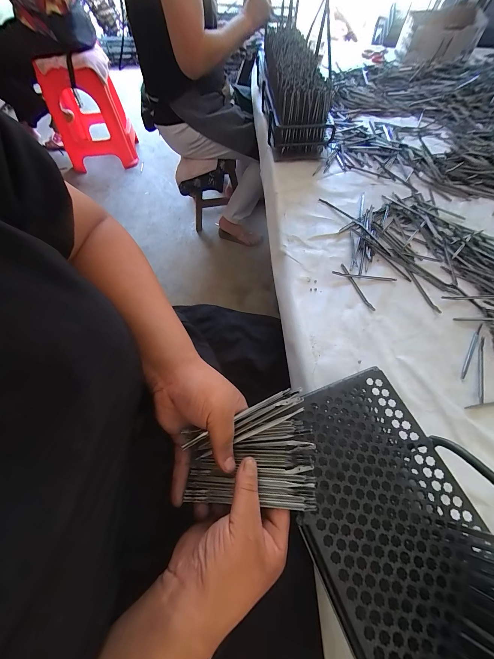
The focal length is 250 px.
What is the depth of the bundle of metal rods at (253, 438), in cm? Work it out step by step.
Endpoints: (183, 447), (315, 447)
True size ≈ 12.9 cm
Apparent size = 315 − 183 = 132 px
Distance from the camera = focal length × true size ÷ apparent size = 250 × 12.9 ÷ 132 = 24.4 cm
